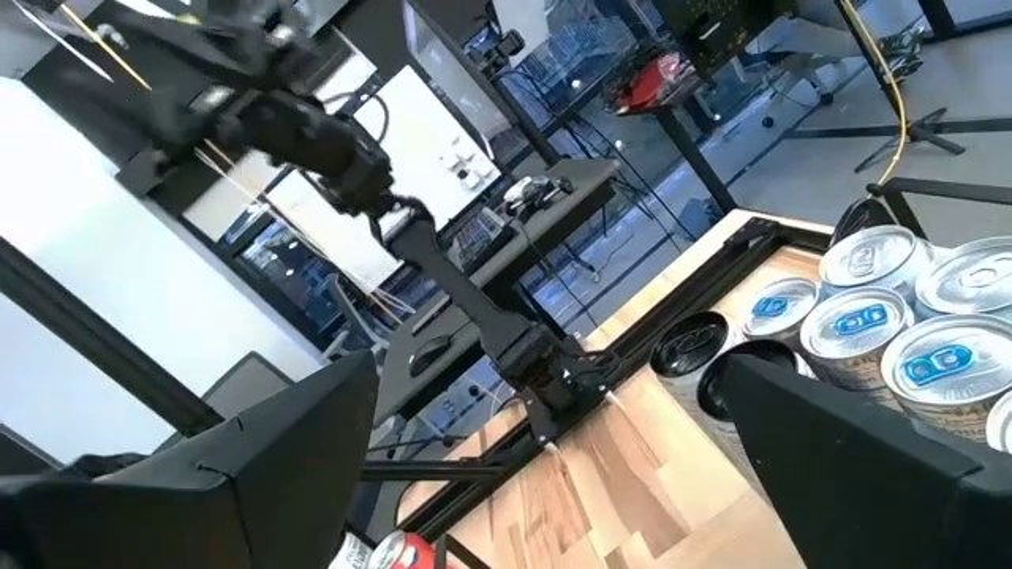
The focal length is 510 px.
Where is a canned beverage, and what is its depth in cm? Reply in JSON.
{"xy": [879, 258], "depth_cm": 31.1}
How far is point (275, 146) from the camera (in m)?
0.44
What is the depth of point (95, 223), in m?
3.02
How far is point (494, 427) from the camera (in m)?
0.86
